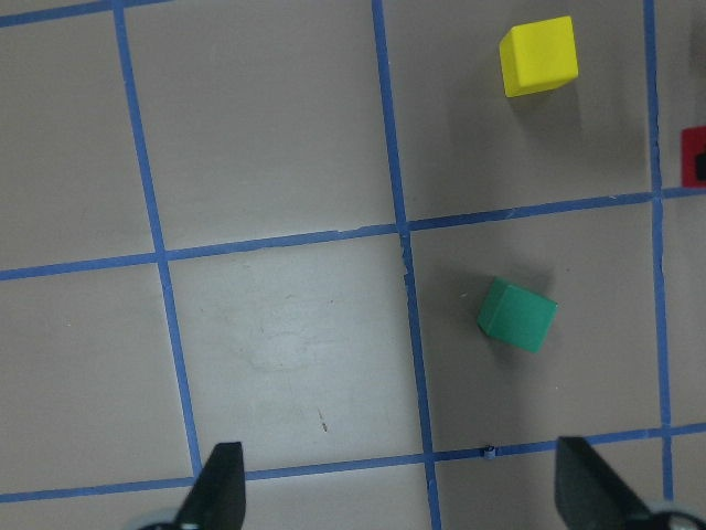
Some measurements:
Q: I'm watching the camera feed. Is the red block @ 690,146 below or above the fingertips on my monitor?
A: In the image, the red block @ 690,146 is above the fingertips.
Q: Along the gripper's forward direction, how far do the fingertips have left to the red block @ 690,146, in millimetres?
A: 256 mm in the pointing direction.
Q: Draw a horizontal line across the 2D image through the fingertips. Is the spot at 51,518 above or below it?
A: In the 2D image, the spot at 51,518 is below the fingertips.
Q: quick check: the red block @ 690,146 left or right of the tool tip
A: That's right.
